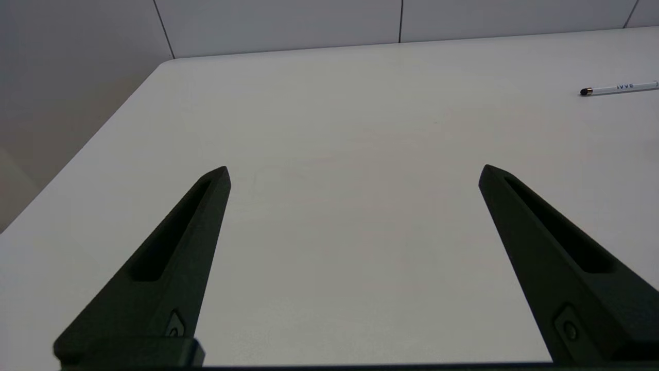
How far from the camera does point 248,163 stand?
0.338 metres

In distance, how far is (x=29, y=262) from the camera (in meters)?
0.256

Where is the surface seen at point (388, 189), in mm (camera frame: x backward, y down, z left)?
(-296, -1, -48)

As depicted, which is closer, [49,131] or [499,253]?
[499,253]

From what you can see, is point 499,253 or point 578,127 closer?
point 499,253

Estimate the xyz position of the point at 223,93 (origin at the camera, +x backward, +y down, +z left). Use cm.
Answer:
(-47.1, -13.8, 15.8)

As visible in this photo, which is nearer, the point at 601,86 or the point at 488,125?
the point at 488,125

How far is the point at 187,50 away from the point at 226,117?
25.5 cm

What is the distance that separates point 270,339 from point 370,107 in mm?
300

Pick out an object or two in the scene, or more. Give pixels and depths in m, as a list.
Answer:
- pen (617,87): 0.407 m

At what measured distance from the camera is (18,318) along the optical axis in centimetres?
21.9

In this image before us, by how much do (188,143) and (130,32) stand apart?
328 millimetres

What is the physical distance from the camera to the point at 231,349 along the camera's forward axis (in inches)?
7.68

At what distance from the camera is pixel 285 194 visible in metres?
0.299

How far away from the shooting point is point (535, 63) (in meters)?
0.493

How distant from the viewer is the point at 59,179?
1.112 ft

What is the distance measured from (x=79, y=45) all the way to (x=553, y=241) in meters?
0.730

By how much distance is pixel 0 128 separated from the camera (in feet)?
2.130
